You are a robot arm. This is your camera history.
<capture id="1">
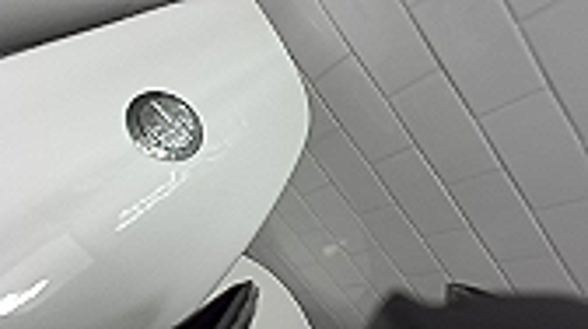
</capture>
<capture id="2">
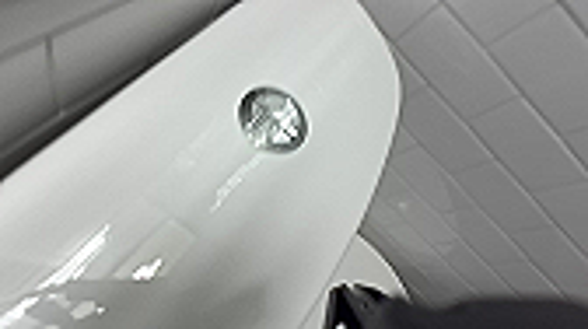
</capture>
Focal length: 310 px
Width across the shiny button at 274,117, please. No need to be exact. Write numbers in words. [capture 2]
Five centimetres

